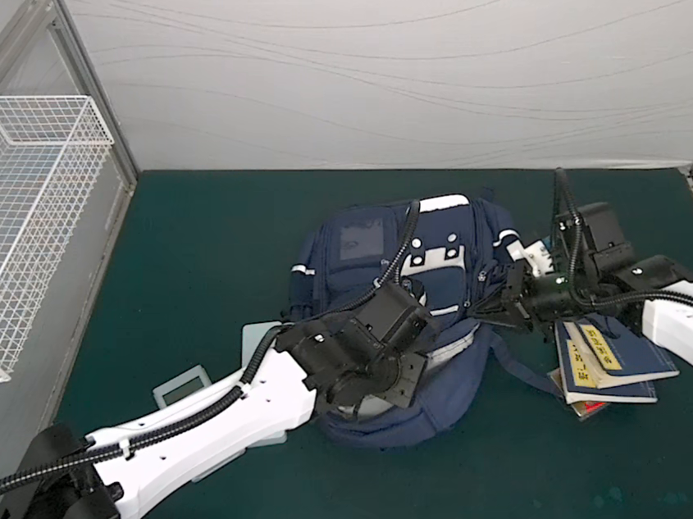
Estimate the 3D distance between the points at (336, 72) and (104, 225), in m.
0.555
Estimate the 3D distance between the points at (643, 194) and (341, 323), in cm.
83.3
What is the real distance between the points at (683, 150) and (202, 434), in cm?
112.4
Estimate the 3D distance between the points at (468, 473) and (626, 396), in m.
0.266
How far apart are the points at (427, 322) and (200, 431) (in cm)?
25.5
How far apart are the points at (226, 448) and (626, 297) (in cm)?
40.9
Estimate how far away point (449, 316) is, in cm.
83.0
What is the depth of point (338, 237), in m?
1.074
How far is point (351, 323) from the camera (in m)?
0.616
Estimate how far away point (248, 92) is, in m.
1.107
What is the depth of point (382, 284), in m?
0.626
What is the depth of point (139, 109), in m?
1.144
